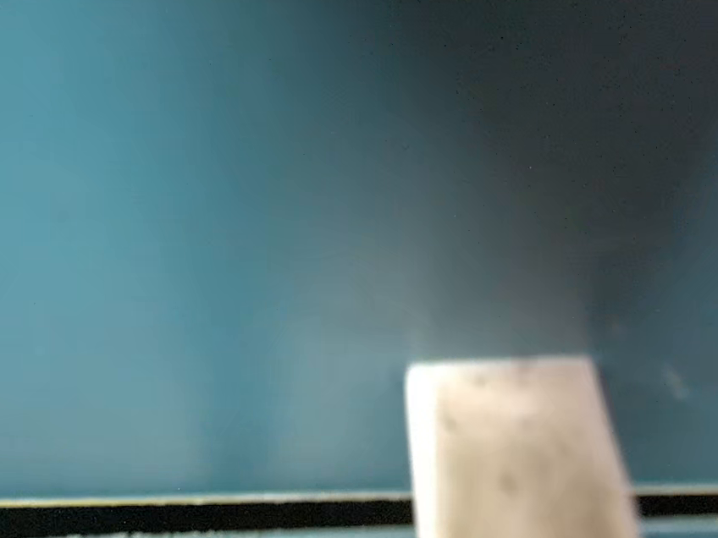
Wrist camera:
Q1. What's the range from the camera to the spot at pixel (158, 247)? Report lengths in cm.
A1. 4.2 cm

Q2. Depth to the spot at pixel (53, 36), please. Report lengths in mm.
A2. 33 mm

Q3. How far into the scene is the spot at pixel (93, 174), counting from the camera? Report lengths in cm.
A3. 3.8 cm

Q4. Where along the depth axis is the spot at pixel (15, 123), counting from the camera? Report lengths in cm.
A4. 3.7 cm

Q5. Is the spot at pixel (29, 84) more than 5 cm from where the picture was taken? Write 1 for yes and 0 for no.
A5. 0

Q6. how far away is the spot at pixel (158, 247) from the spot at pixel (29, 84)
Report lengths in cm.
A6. 1.2 cm

